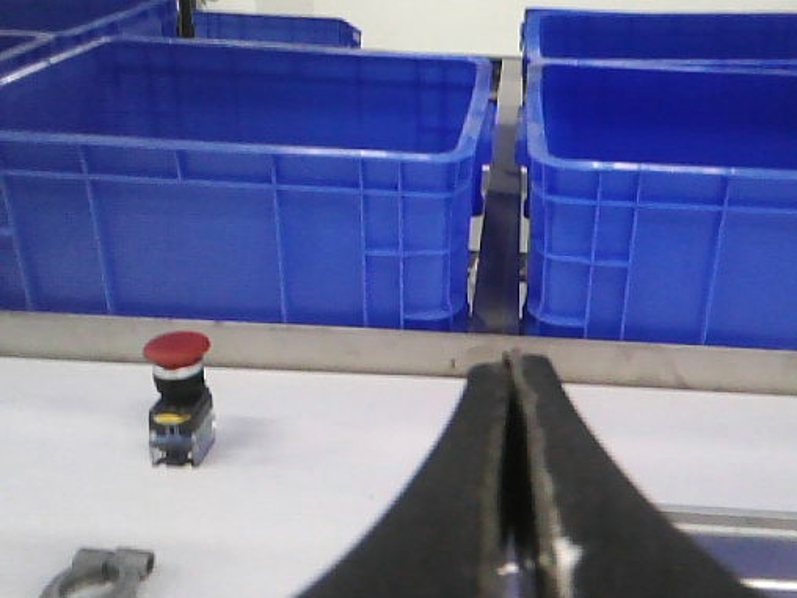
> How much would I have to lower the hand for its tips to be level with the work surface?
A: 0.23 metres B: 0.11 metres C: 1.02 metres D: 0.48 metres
A
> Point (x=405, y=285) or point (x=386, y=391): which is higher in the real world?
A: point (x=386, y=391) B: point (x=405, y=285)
B
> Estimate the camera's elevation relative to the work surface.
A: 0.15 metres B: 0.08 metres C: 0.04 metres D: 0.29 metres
D
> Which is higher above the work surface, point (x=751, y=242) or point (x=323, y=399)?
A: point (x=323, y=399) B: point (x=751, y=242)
B
